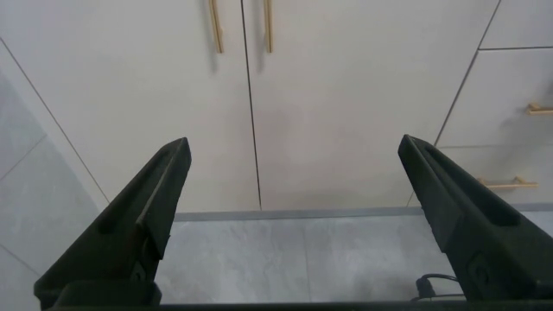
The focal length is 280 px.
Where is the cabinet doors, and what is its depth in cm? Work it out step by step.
Location: (346, 103)
Edges: (253, 104), (450, 104)
Span in the image = 450 − 253 = 197 px
Real span ≈ 39.4 cm
Distance from the camera = focal length × real span / span in the image = 280 × 39.4 / 197 = 56.0 cm
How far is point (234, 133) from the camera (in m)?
0.593
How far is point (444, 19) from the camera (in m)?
0.448
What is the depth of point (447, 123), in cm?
58.6
